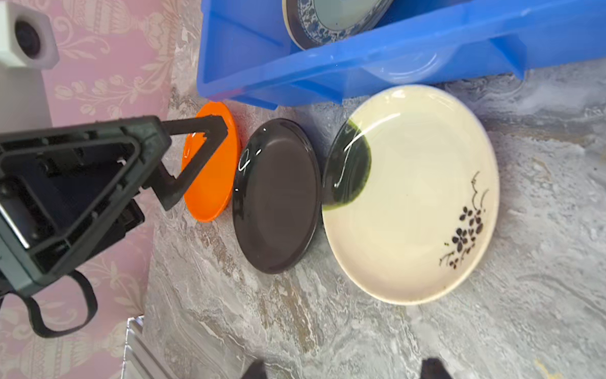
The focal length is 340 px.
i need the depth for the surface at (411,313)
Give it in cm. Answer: 25.5 centimetres
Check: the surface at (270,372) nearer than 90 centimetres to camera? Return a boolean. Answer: true
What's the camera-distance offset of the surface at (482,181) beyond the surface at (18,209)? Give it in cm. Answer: 4.6 centimetres
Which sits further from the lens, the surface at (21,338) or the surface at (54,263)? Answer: the surface at (21,338)
